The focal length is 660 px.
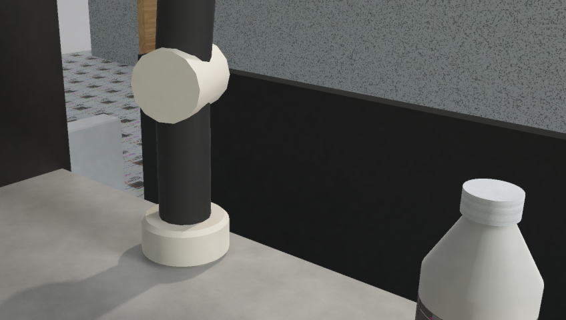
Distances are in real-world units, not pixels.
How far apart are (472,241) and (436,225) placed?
0.336m

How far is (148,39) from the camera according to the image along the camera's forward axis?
2.321m

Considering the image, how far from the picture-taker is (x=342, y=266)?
29.08 inches

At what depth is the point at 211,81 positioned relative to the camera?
0.524 m

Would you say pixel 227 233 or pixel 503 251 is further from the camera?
pixel 227 233

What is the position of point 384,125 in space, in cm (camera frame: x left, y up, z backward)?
(-10.2, 3.5, -66.0)

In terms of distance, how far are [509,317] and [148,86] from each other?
32.2 cm

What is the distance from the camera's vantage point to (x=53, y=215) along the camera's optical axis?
0.653 metres

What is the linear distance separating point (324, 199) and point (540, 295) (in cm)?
41.4

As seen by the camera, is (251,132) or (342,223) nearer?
(342,223)

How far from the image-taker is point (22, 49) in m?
0.701

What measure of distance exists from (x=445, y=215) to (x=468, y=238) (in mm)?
326

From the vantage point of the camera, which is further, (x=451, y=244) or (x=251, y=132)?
(x=251, y=132)

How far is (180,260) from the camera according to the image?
553mm

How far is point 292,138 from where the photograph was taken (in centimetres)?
73.5

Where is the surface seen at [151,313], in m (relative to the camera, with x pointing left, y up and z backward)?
(0.099, -0.116, -0.495)

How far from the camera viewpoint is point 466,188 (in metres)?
0.327
